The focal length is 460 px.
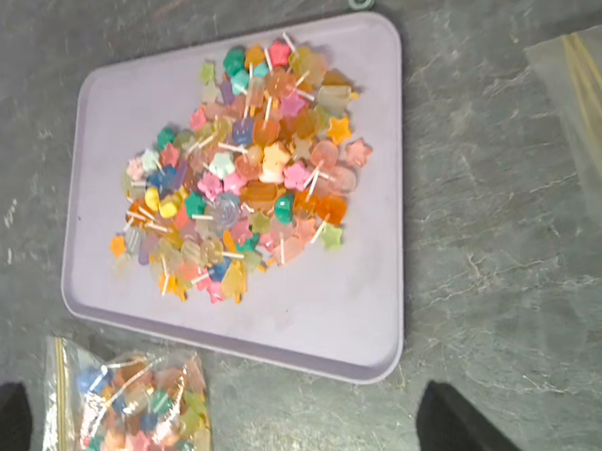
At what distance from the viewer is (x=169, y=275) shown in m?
0.45

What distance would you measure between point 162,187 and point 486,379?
0.31 metres

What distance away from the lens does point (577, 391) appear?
0.33 meters

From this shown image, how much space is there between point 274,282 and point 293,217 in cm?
5.6

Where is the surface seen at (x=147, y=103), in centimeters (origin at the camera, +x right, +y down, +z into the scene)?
(-17.1, -12.6, 47.6)

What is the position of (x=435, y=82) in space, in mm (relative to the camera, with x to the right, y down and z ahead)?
(100, -104, 362)

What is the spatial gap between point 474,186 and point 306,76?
6.02 inches

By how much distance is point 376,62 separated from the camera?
374mm

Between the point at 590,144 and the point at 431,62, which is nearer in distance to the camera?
the point at 590,144

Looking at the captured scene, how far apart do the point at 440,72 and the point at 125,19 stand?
0.36 meters

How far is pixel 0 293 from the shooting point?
1.892 ft

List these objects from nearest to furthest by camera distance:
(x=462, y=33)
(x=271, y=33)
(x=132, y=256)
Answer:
(x=462, y=33) < (x=271, y=33) < (x=132, y=256)

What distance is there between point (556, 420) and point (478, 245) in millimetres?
105

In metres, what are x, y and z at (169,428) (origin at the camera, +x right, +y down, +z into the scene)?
(-0.125, 0.174, 0.438)

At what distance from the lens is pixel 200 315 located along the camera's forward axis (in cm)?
43.8

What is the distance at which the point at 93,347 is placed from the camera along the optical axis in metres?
0.50

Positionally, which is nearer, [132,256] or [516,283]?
[516,283]

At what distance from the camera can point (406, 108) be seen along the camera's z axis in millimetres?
370

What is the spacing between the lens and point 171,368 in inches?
17.48

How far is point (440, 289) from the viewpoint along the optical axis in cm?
36.0

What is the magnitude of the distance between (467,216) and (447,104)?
78 mm

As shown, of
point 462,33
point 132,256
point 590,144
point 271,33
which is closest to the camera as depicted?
point 590,144
